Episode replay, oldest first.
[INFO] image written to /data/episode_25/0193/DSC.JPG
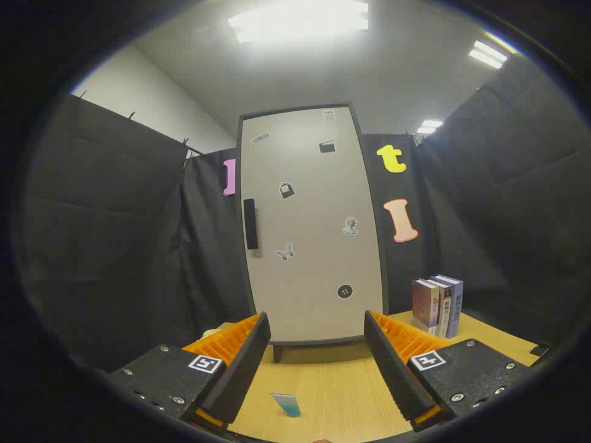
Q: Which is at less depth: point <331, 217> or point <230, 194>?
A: point <331, 217>
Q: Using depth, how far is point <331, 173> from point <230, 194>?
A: roughly 104 centimeters
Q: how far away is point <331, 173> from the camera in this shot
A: roughly 51 centimeters
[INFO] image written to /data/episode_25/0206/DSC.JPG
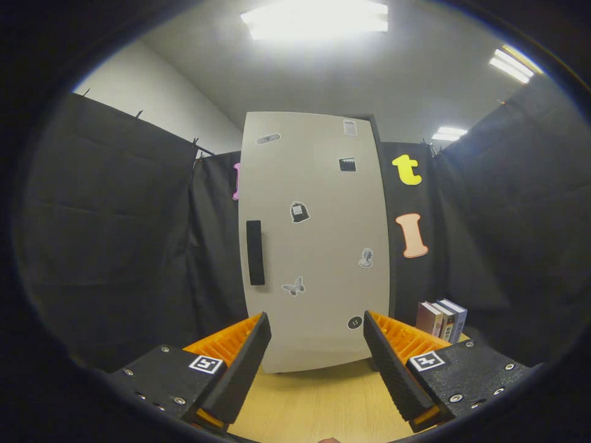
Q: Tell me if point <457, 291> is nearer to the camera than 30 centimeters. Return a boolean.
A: false
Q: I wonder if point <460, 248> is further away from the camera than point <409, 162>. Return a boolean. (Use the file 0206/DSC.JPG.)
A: false
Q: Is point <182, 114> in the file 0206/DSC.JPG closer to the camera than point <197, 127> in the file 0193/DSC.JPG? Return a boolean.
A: true
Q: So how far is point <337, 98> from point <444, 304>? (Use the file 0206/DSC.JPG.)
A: roughly 267 centimeters
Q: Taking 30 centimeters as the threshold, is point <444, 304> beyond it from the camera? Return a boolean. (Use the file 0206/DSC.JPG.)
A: true
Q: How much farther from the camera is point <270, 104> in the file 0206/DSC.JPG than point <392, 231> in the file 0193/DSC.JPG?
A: 105 centimeters
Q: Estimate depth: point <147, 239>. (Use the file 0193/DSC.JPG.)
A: roughly 103 centimeters
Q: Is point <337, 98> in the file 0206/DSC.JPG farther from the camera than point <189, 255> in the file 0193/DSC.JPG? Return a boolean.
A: true
